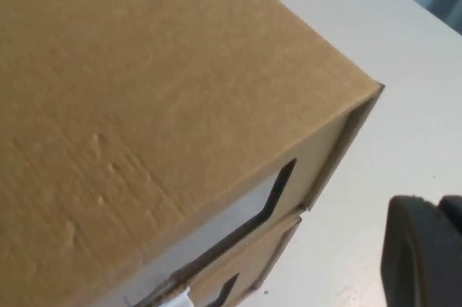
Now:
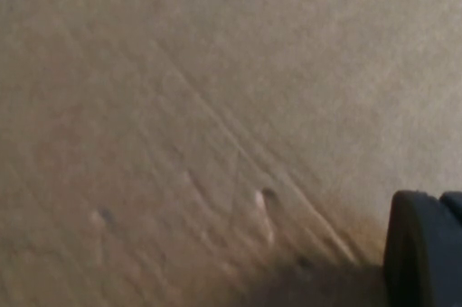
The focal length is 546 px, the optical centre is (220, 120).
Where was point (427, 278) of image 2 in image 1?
on the gripper
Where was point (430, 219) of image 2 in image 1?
on the gripper
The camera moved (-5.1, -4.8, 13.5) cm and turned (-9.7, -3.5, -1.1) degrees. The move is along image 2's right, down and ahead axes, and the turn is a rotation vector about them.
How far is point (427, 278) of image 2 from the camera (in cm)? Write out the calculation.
Same point in image 1: it moves with the camera, so can't triangulate
Depth by eye ≈ 8.2 cm
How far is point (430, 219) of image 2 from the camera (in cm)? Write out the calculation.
Same point in image 1: it moves with the camera, so can't triangulate
Depth by eye ≈ 10.0 cm
